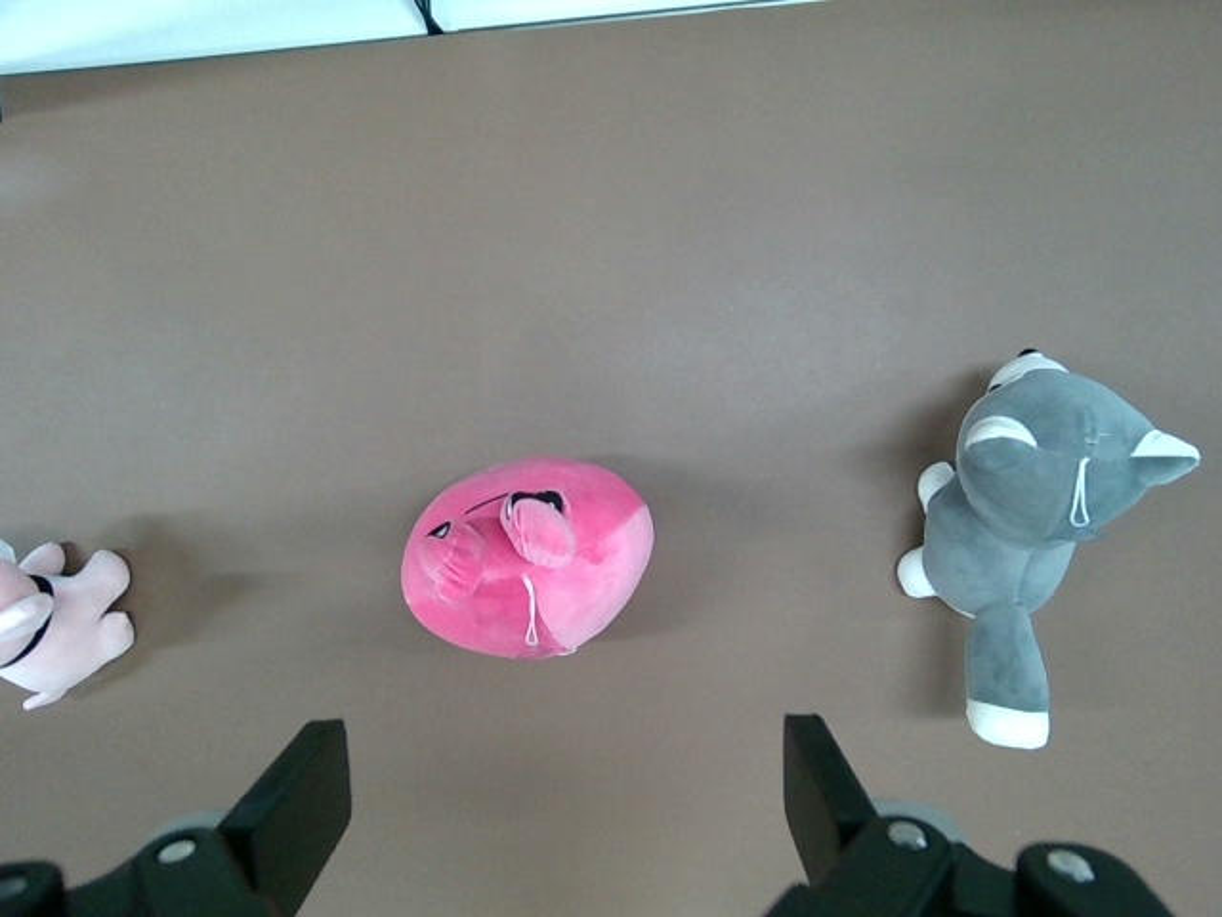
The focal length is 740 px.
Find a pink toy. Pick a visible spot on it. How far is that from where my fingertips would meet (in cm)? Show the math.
Where the fingertips would meet: pixel (567, 730), depth ≈ 16.4 cm
Pink toy: pixel (527, 554), depth ≈ 45.6 cm
Ahead = object depth − fingertip depth = 45.6 − 16.4 = 29.2 cm
Right of the fingertips ≈ -4.3 cm
Down from the fingertips ≈ -0.2 cm
Total distance = √(ahead² + right² + down²) = √(29.2² + (-4.3)² + (-0.2)²) = 29.5 cm
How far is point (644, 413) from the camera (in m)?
0.621
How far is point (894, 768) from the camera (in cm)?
63.0
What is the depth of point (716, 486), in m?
0.622
